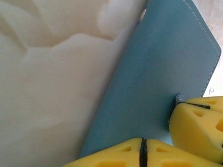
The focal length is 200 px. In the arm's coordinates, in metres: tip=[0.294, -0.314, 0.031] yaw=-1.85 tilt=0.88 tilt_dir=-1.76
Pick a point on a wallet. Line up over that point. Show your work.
Wallet: pixel (155, 74)
Going straight down, the gripper lands at: (118, 133)
Error right in the image ≈ 0.014 m
Error up in the image ≈ 0.032 m
Image right, in the arm's axes = (cos(yaw), sin(yaw)) = (cos(-1.85), sin(-1.85)) = (-0.276, -0.961)
Image up, in the arm's axes = (-sin(yaw), cos(yaw)) = (0.961, -0.276)
Move = error right × image right + error up × image up = 0.014 × (-0.276, -0.961) + 0.032 × (0.961, -0.276) = (0.027, -0.022) m
Goal = tip + move = (0.294, -0.314) + (0.027, -0.022) = (0.321, -0.336) m
Length of the move = √(0.027² + (-0.022)²) = 0.035 m
Lined up before moving (within 0.02 m)? 0.035 ≥ 0.02, so no
